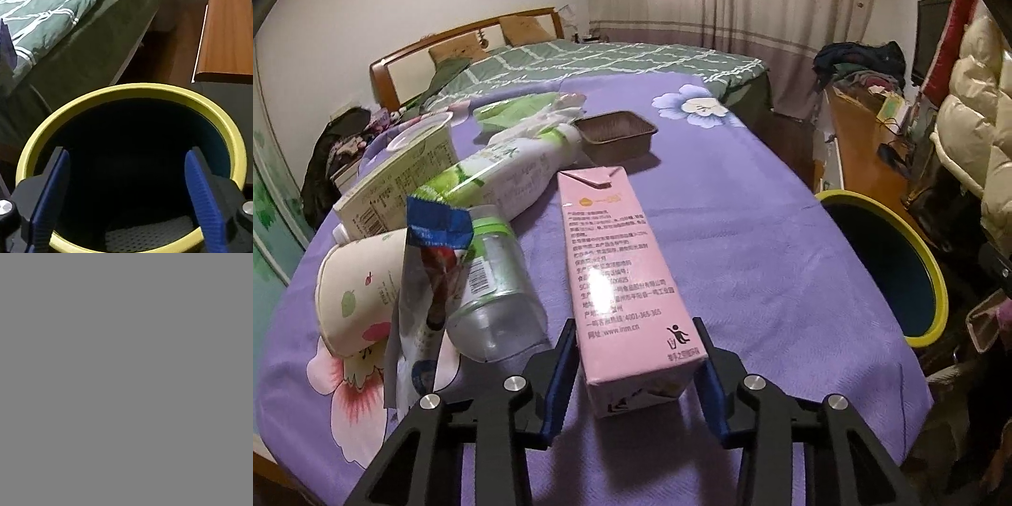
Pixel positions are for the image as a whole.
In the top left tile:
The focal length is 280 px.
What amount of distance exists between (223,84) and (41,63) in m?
0.526

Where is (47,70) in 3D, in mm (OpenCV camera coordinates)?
(-241, -167, 819)

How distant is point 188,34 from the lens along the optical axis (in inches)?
80.08

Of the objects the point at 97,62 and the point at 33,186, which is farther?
the point at 97,62

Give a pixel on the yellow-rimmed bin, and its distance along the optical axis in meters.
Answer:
(129, 91), 0.353 meters

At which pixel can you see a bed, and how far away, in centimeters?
(38,2), 115.9 centimeters

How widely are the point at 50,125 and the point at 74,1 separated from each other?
0.846 m

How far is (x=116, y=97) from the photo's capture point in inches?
14.04

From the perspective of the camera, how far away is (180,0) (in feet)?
8.439

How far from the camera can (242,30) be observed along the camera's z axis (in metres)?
0.684

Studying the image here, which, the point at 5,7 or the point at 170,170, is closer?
the point at 170,170

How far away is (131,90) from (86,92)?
689 mm

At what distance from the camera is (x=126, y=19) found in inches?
51.40

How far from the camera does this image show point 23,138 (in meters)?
0.776

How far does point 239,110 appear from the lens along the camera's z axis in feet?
1.939

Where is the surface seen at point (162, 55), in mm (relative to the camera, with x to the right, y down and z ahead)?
(250, -481, 1857)

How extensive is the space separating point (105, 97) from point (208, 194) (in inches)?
10.98

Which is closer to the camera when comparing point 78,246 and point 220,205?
point 220,205

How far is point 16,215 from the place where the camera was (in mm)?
77
